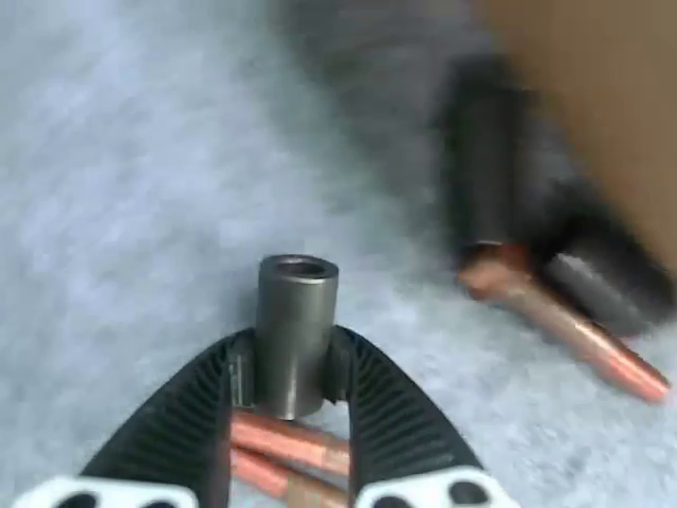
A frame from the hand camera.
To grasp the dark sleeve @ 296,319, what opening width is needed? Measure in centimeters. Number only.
1.8
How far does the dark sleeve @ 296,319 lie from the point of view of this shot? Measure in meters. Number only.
0.108
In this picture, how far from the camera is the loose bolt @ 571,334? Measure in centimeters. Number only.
13.2
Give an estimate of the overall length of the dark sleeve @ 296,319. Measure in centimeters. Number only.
3.9
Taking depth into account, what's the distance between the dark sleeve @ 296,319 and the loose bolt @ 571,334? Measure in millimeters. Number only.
77
